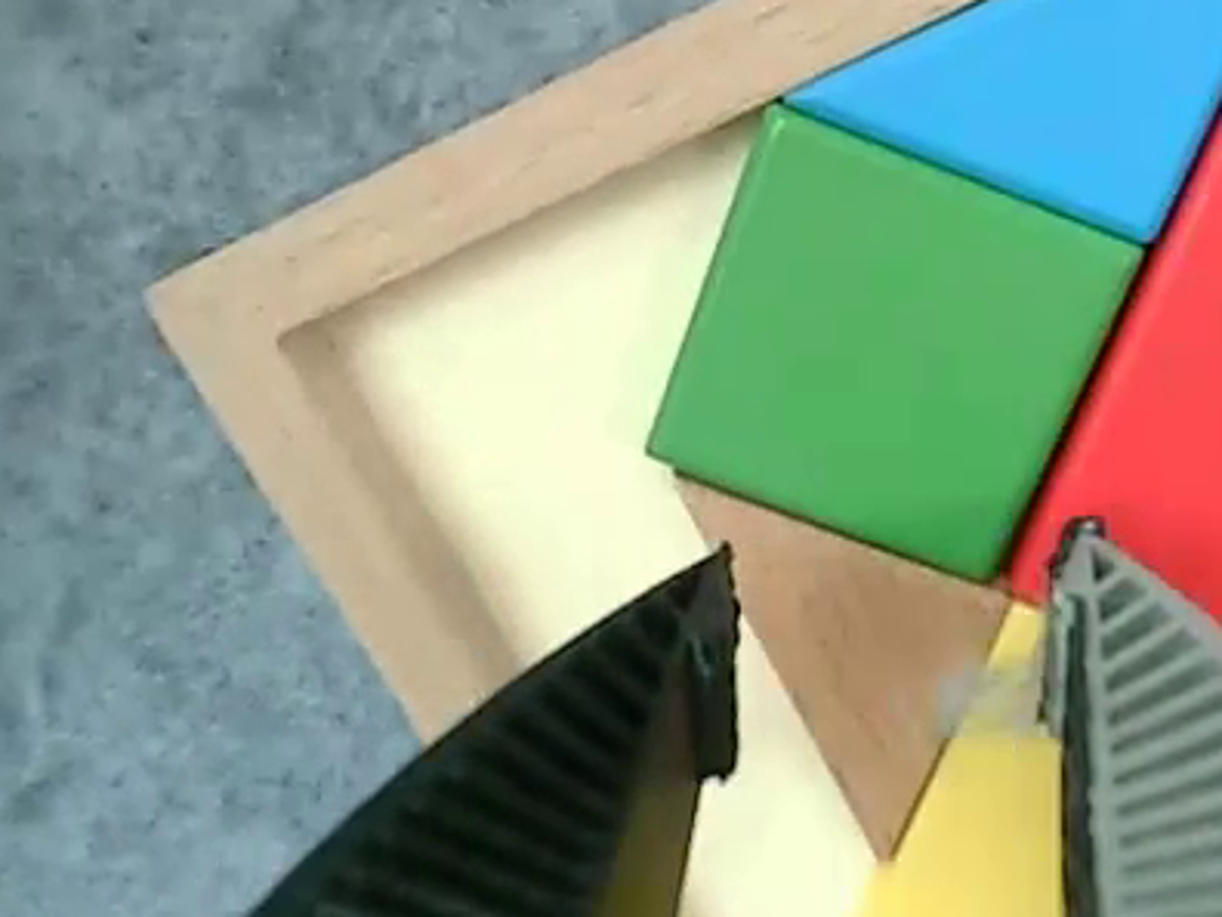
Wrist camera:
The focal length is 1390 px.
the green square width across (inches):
1.4
